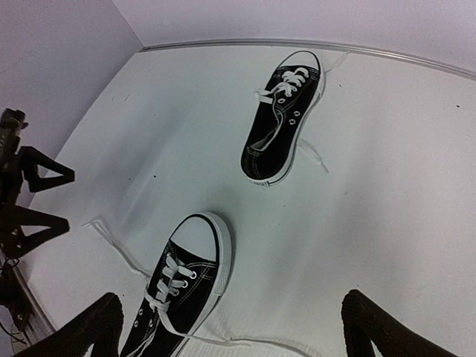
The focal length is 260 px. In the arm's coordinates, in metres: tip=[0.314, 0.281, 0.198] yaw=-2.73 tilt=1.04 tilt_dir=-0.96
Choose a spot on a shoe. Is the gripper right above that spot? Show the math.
Shoe: pixel (293, 91)
Where the gripper would land: (292, 311)
Error right in the picture ≈ 0.041 m
Error up in the picture ≈ 0.281 m
Picture right, in the arm's axes = (cos(yaw), sin(yaw)) = (cos(-2.73), sin(-2.73)) = (-0.916, -0.400)
Picture up, in the arm's axes = (-sin(yaw), cos(yaw)) = (0.400, -0.916)
Move = error right · picture right + error up · picture up = 0.041 · (-0.916, -0.400) + 0.281 · (0.400, -0.916) = (0.075, -0.274) m
Goal = tip + move = (0.314, 0.281) + (0.075, -0.274) = (0.389, 0.007) m
Length of the move = √(0.075² + (-0.274)²) = 0.284 m
Lined up (within 0.02 m)? 0.284 ≥ 0.02, so no
